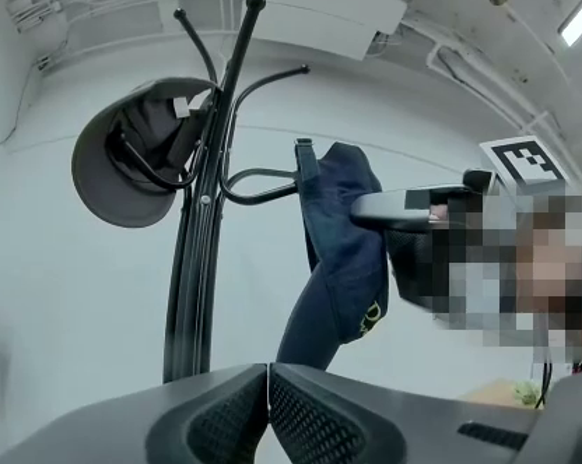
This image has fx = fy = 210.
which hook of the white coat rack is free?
The coat rack is black, not white, and its upper hooks are free.
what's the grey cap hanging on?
a hook of the black coat stand
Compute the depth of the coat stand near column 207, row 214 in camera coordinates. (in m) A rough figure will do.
0.25 m
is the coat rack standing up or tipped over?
standing upright
